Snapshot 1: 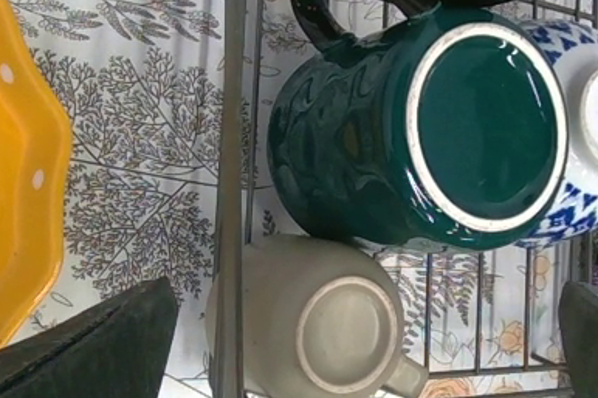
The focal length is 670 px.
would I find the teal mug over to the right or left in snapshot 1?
right
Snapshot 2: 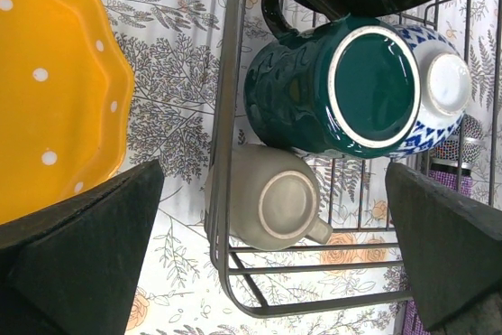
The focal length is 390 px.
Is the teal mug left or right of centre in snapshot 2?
right
